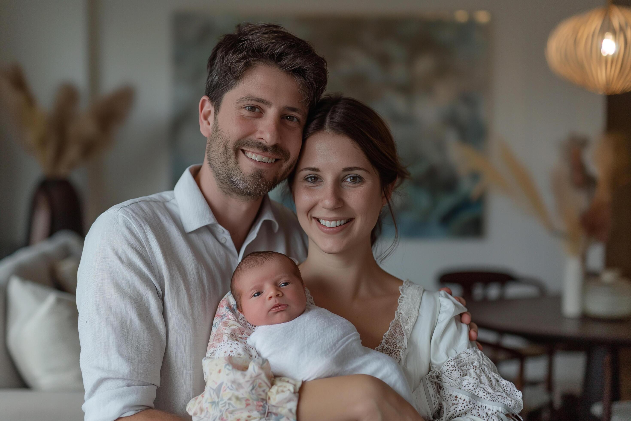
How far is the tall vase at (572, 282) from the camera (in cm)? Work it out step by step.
Edges: (574, 255), (571, 318)
Real size: about 36.4 cm
Apparent size = sqrt((574 - 571)^2 + (318 - 255)^2) = 63 px
Focal length: about 540 px
Depth = focal length * real size / apparent size = 540 * 36.4 / 63 = 312.0 cm
